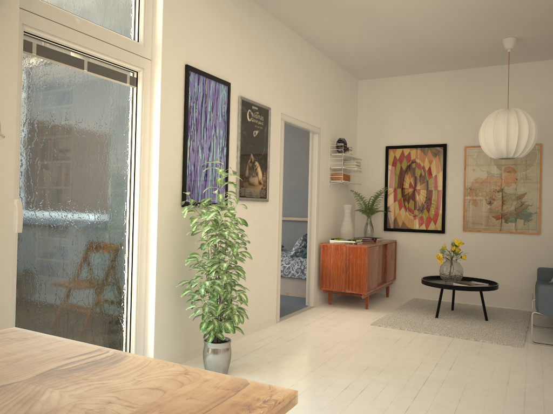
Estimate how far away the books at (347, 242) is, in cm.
546.1
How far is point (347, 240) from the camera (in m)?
5.452
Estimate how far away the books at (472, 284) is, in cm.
492.0
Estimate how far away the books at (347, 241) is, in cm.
546.5
